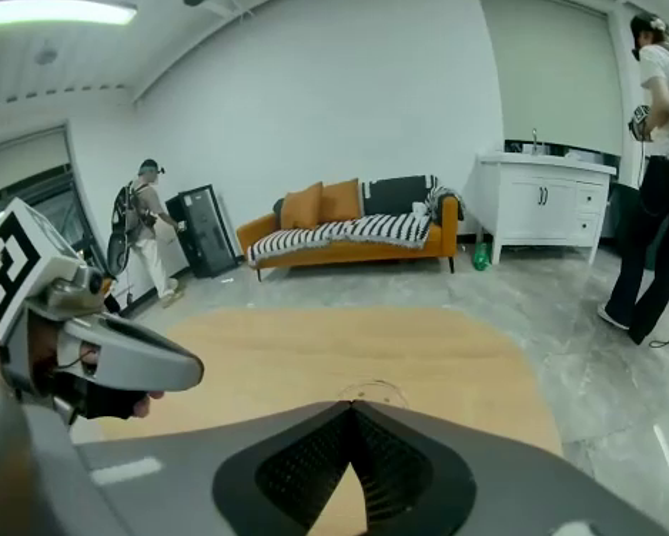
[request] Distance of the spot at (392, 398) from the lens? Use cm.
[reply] 27.2 centimeters
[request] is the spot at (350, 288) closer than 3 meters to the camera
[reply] Yes
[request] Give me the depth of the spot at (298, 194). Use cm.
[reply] 183.8 centimeters
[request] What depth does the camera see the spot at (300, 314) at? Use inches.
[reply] 21.1 inches
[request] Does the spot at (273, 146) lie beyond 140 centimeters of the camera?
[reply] Yes
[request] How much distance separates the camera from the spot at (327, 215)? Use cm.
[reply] 182.4 centimeters
